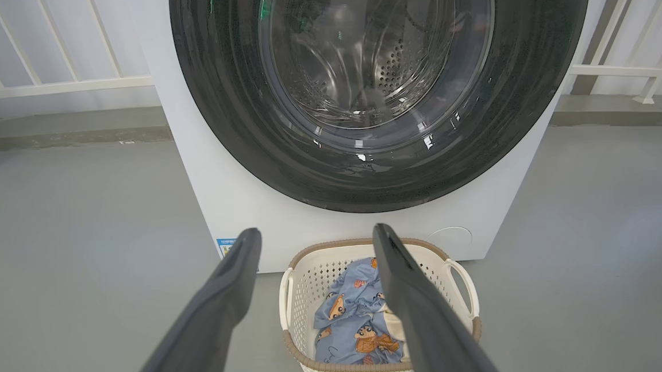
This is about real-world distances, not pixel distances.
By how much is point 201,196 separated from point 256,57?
0.787ft

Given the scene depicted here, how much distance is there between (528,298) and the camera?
546 millimetres

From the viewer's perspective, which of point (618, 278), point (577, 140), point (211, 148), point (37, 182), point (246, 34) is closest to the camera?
point (246, 34)

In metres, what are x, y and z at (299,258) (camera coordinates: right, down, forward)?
(-0.054, 0.122, 0.473)

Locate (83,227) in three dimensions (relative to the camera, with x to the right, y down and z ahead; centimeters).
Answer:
(-66.1, 11.0, 72.4)

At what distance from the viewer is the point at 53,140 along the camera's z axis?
3.518 feet

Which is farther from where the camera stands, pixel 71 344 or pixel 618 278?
pixel 618 278

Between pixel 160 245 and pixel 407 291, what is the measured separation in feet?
2.46

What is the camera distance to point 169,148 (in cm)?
107.4

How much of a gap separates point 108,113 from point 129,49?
36.3 centimetres

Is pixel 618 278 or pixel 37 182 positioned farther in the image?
pixel 37 182

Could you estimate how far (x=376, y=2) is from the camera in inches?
13.92

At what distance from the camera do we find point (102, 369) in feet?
1.47

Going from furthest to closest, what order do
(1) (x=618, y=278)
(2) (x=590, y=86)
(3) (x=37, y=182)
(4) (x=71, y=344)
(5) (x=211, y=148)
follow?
(2) (x=590, y=86) → (3) (x=37, y=182) → (1) (x=618, y=278) → (4) (x=71, y=344) → (5) (x=211, y=148)

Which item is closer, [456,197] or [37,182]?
[456,197]

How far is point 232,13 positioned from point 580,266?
2.635 feet

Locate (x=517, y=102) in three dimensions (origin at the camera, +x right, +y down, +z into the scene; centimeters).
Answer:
(23.4, -10.5, 35.5)

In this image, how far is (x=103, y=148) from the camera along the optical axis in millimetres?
1095

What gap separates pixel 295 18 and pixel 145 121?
1039 millimetres

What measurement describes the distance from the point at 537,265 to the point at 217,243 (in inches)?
26.26

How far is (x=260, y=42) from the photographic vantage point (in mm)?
338

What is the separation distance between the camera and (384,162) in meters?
0.41

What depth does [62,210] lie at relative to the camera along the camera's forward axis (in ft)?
2.56
